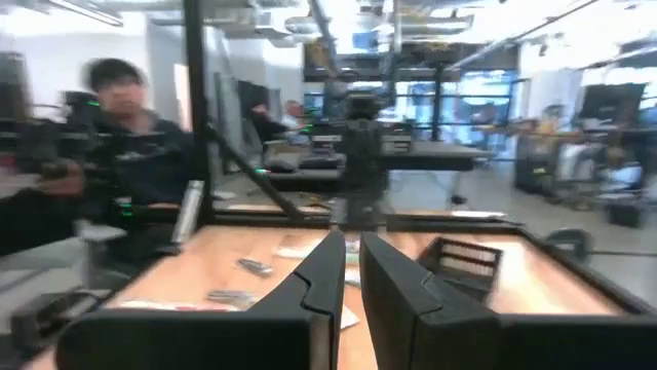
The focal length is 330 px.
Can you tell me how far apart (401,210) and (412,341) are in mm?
847

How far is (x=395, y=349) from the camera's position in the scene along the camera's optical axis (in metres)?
0.073

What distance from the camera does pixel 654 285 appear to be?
2.231 meters

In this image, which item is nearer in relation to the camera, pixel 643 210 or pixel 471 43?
pixel 643 210

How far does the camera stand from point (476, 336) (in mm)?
42

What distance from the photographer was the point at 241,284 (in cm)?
51.8

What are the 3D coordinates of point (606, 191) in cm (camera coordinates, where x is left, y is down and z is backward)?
(-310.8, 6.1, -366.5)

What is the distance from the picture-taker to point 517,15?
13.268ft

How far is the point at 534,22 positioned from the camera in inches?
158.21

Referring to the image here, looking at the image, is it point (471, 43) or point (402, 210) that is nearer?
point (402, 210)

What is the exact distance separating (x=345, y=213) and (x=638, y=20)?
4.700 meters

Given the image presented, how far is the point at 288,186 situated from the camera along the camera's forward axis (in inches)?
43.41

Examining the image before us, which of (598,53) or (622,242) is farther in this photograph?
(598,53)

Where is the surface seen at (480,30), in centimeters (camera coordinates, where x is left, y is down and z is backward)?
(-195.2, -196.5, -417.6)

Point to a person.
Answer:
[114,103]

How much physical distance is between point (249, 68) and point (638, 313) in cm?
468.2

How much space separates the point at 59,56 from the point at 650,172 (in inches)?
249.18

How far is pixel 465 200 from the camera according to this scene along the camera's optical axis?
1.371m
